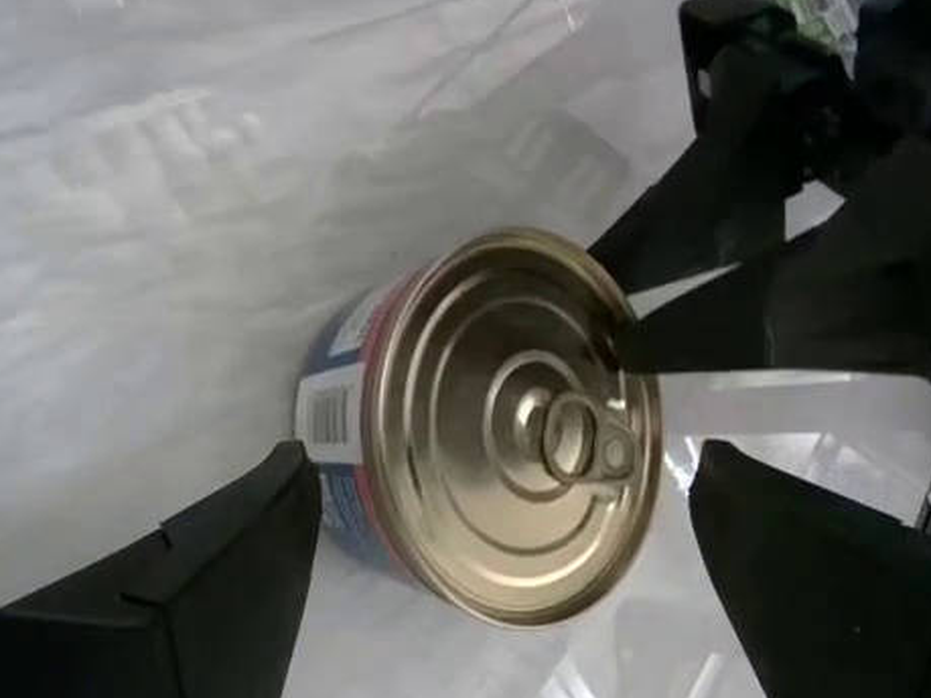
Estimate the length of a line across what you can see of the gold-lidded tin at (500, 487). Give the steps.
True span: about 7.5 cm
Edges: (430, 266), (544, 624)
Span in pixels = sqrt((544 - 430)^2 + (624 - 266)^2) = 376 px
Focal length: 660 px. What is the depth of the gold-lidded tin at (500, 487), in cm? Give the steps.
Depth = focal length * true span / span in pixels = 660 * 7.5 / 376 = 13.2 cm
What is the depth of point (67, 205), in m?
0.13
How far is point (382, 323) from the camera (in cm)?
12.9
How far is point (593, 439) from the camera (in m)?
0.15
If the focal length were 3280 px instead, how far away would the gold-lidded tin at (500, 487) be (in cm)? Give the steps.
Depth = focal length * true span / span in pixels = 3280 * 7.5 / 376 = 65.4 cm
